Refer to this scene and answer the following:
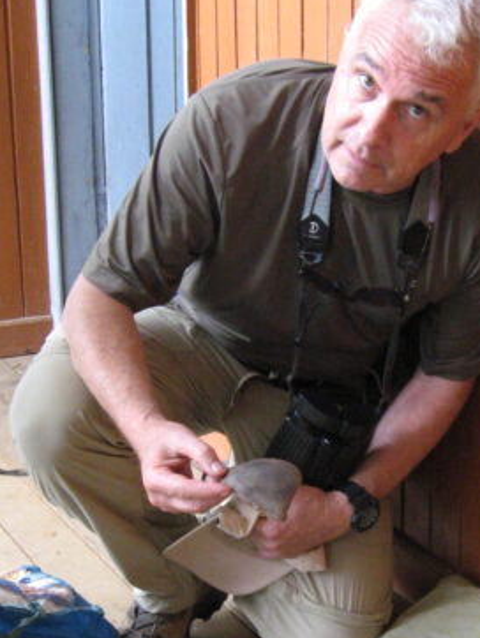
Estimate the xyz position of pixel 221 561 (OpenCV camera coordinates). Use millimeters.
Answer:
(-34, 427, 2485)

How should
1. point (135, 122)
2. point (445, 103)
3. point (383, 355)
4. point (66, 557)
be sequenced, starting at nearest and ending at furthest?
point (445, 103) < point (383, 355) < point (66, 557) < point (135, 122)

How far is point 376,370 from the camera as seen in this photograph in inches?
103

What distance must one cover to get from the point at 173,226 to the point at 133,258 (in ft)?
0.30

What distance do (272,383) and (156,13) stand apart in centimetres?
185

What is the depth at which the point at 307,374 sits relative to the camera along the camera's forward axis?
261 centimetres

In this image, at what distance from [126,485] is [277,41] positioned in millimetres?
1033

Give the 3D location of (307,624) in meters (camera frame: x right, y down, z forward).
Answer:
(0.12, 0.55, 2.51)

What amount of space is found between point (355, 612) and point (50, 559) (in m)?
0.87

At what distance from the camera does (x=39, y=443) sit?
2.52m

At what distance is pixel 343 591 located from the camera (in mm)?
2493

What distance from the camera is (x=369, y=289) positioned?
2439 mm

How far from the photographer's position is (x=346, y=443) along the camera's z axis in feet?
8.16

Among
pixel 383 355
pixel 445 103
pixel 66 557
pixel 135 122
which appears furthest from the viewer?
pixel 135 122

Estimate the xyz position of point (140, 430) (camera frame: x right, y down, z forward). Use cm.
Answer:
(-16, 18, 235)

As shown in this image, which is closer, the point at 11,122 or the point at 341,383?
the point at 341,383

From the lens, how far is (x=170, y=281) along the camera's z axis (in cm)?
251

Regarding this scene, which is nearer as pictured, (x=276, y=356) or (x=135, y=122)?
(x=276, y=356)

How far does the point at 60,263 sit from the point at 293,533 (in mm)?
2330

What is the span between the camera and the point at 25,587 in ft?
8.67

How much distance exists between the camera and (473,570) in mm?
2654

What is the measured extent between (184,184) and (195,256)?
0.51 feet

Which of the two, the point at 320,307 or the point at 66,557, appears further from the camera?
the point at 66,557
